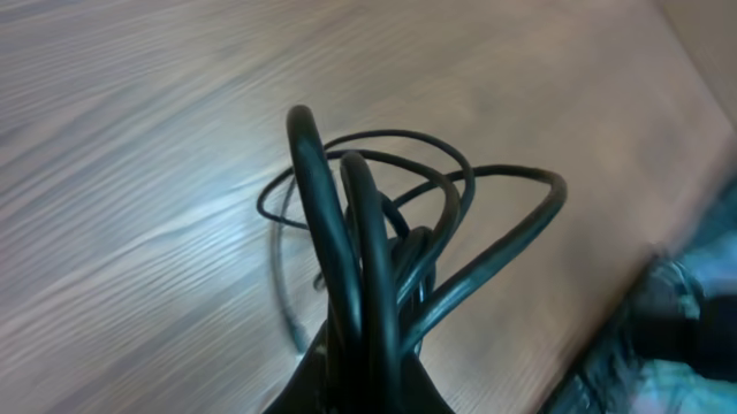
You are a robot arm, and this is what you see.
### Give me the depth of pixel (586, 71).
57 cm

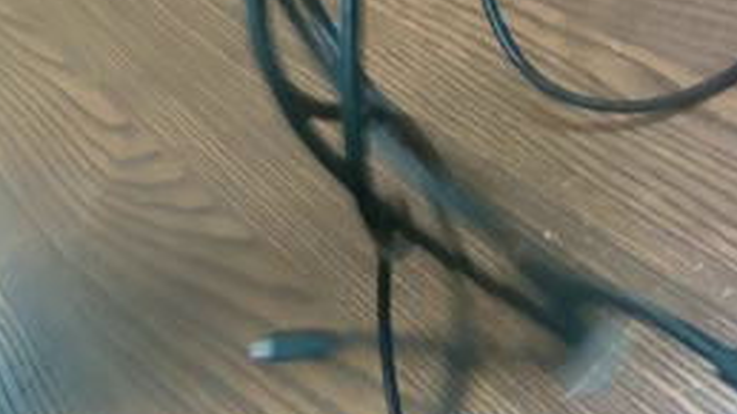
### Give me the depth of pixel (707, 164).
37 cm

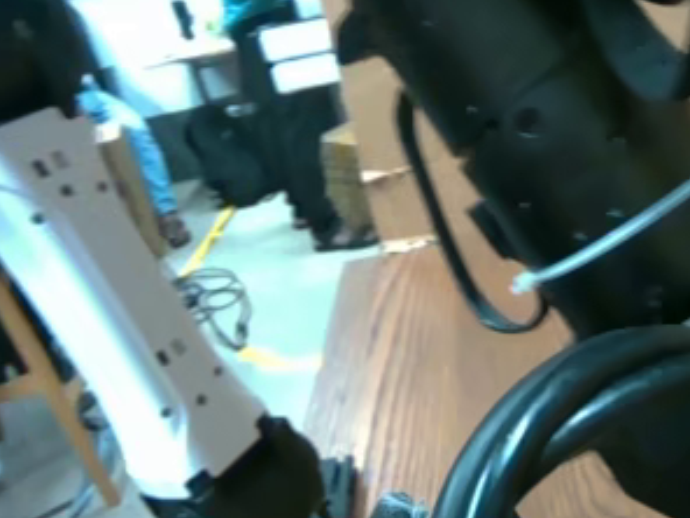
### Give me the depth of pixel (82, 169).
38 cm

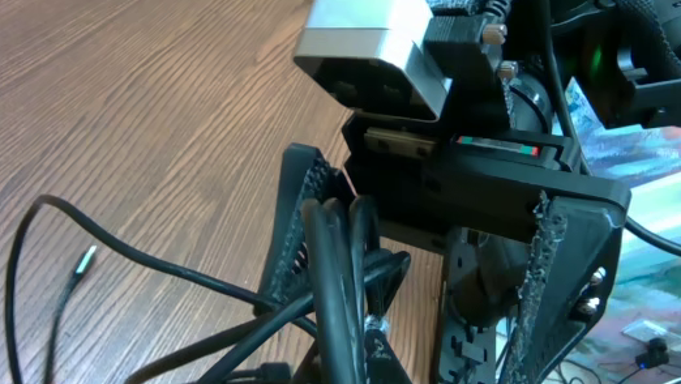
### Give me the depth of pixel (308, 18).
14 cm

